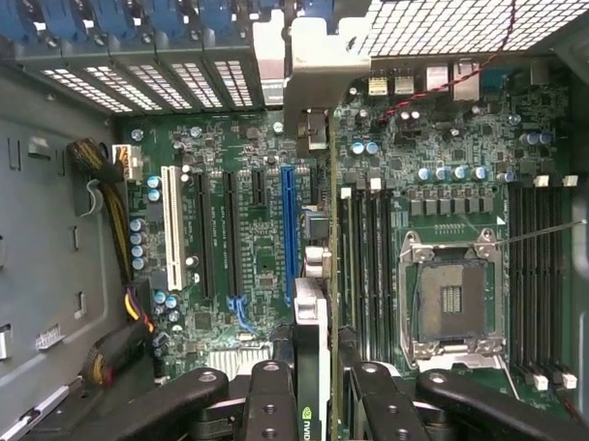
The camera depth at the spot at (521, 79) is twenty-six centimetres.
Comparing the spot at (195, 204) with the gpu at (311, 326), the nearer to the camera is the gpu at (311, 326).
The depth of the motherboard at (254, 257) is twenty-seven centimetres.
The camera sees the CPU socket at (450, 297) at a depth of twenty-eight centimetres.
Measured from the camera, the spot at (87, 327) is twenty-two centimetres away.
The spot at (292, 224) appears at a camera distance of twenty-seven centimetres.
Seen from the camera, of the spot at (29, 425) and the spot at (523, 384) the further one is the spot at (523, 384).
Straight-line distance, the motherboard at (254, 257) to the CPU socket at (450, 297): fifteen centimetres.
